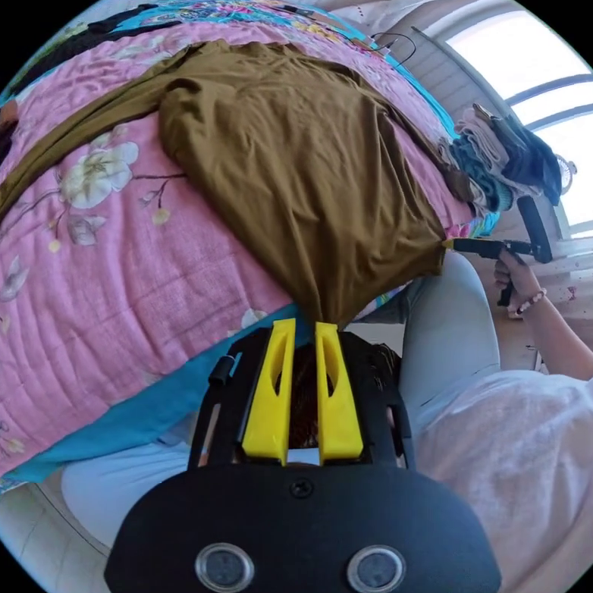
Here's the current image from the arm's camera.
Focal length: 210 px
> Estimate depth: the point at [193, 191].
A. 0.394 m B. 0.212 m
B
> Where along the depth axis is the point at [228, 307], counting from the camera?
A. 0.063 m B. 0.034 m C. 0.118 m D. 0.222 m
D
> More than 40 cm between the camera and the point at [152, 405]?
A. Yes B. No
B
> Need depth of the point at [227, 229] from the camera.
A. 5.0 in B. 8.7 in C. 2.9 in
B
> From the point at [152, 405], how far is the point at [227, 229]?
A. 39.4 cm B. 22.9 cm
B
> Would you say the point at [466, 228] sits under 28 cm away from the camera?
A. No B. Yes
A
